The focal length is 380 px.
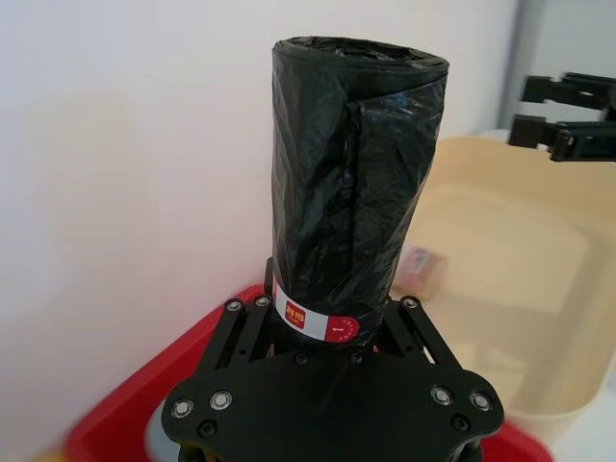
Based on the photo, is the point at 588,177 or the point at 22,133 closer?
the point at 22,133

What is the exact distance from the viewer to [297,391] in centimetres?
10.4

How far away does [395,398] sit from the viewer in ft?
0.331

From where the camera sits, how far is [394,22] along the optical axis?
0.399 meters

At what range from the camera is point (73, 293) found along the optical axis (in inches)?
8.76

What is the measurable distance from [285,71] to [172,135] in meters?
0.183

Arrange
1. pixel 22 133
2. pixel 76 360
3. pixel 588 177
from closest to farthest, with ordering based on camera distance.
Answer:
1. pixel 22 133
2. pixel 76 360
3. pixel 588 177

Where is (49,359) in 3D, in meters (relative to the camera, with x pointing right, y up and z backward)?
(-0.152, -0.075, -0.221)

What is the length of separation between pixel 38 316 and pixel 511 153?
536 millimetres

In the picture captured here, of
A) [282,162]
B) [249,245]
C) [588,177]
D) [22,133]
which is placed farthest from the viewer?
[588,177]

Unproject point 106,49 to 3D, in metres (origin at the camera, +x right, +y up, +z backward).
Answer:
(-0.108, 0.098, -0.202)

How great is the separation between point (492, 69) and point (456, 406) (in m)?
0.733

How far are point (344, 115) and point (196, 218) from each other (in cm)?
22.0

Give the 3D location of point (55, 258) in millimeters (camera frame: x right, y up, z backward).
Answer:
(-140, -15, -209)

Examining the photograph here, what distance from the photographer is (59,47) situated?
0.184m

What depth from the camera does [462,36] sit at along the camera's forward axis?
549mm

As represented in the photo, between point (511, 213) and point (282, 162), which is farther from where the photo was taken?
point (511, 213)

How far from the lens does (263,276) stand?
0.361 metres

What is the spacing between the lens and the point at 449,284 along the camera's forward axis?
0.416m

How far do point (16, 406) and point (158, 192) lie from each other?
0.481 feet

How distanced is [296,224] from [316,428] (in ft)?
0.170

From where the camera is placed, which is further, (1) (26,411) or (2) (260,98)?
(2) (260,98)

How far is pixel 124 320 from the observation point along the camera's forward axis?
0.255 metres
